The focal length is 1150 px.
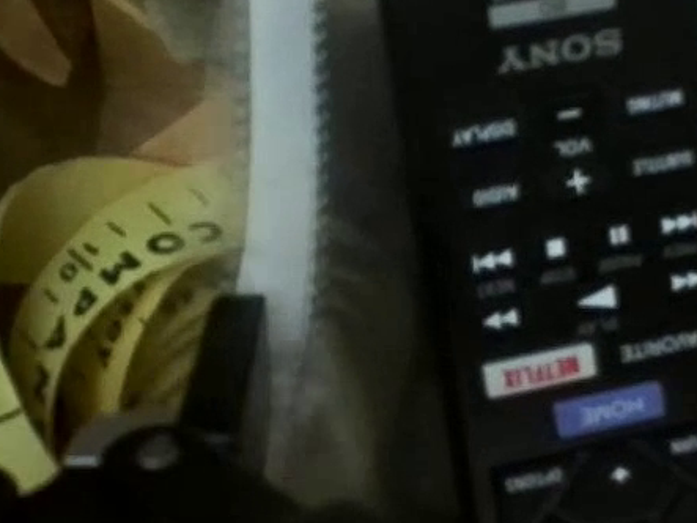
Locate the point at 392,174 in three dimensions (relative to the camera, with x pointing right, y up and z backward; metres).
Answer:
(0.006, 0.013, -0.164)

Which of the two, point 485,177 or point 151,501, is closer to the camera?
point 151,501

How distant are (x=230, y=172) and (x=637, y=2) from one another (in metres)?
0.061

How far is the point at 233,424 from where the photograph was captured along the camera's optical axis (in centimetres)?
12.7

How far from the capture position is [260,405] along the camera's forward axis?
150mm

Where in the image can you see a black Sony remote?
(590,238)

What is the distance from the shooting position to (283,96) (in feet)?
0.517

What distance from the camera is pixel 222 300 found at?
15.2 centimetres

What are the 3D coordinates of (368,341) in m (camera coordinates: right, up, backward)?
(0.003, -0.011, -0.168)

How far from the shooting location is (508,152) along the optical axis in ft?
0.504

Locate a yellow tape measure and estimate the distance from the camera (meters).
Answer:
(55, 317), 0.149 meters

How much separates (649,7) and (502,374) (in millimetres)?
54

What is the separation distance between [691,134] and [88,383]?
8.7cm

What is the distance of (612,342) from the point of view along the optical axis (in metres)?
0.160

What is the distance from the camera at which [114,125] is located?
0.176m

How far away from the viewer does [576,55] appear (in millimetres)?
154

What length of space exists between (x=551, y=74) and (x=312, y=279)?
0.043 meters
